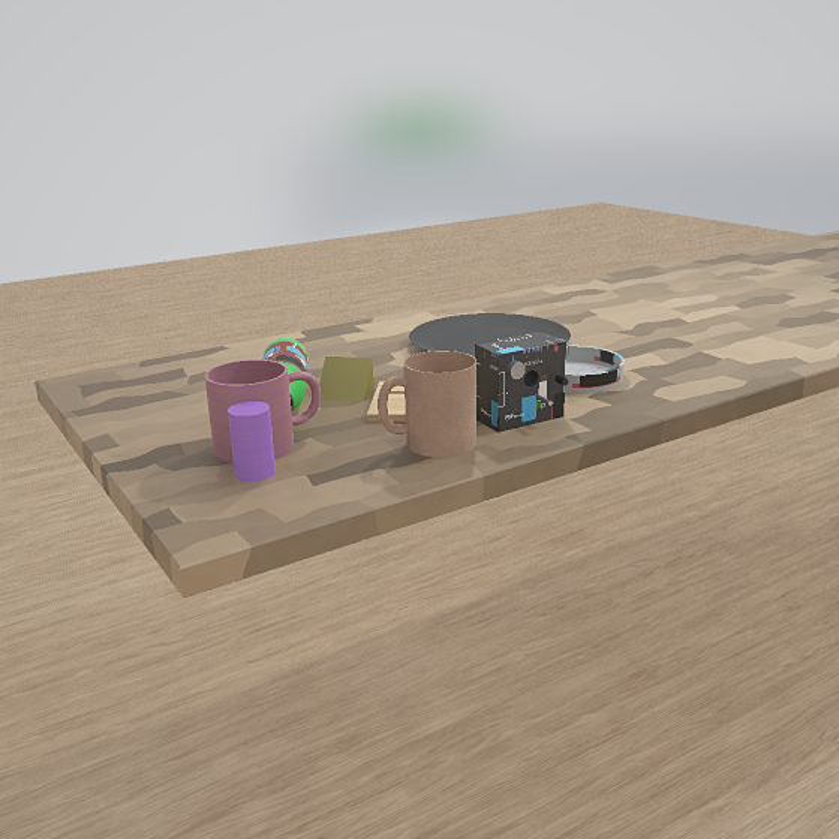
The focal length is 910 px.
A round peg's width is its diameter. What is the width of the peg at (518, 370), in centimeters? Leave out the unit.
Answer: 2
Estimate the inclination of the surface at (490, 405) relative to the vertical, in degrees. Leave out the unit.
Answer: 0
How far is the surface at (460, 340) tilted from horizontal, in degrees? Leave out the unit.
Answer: 0
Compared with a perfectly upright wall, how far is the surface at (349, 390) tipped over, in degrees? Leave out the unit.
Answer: 48
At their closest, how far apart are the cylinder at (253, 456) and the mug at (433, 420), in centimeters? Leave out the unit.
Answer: 11
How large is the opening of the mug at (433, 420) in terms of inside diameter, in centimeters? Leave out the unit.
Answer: 7
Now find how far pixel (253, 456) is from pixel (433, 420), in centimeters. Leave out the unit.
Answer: 18
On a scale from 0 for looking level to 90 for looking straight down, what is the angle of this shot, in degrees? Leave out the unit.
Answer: 21
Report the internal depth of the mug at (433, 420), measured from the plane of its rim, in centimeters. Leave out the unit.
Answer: 9
